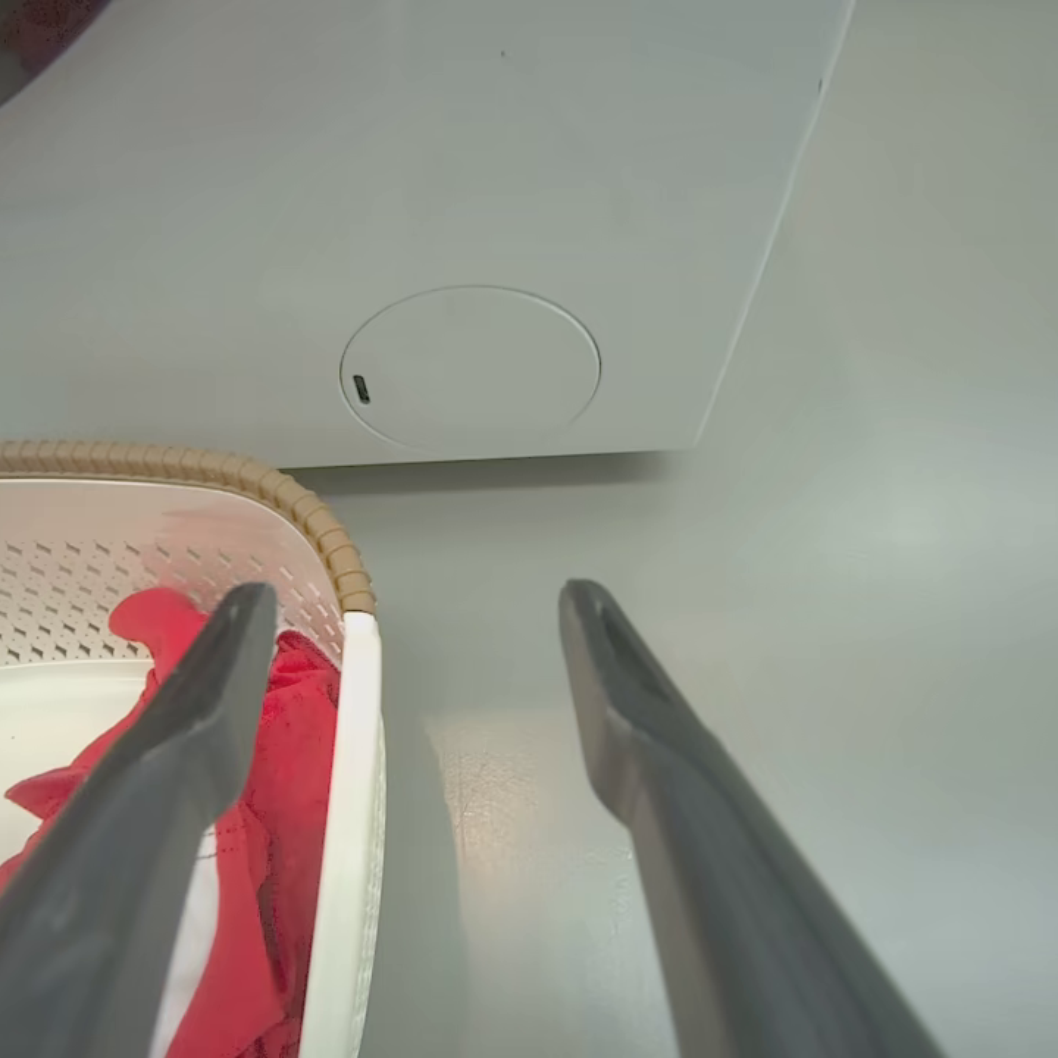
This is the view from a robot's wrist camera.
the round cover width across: 0.114 metres.
